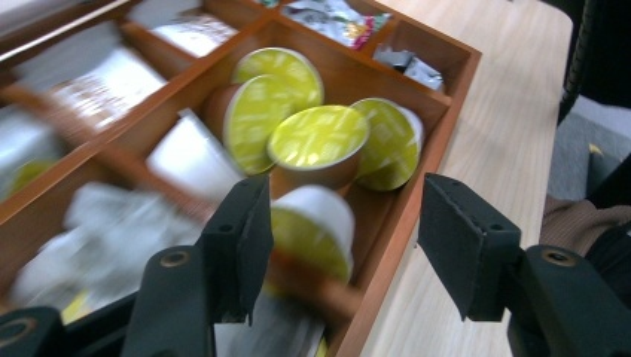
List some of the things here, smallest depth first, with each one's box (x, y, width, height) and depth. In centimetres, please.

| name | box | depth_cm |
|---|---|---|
| clear plastic wrapper | [10, 183, 192, 129] | 11.3 |
| brown wooden compartment box | [0, 0, 481, 356] | 17.2 |

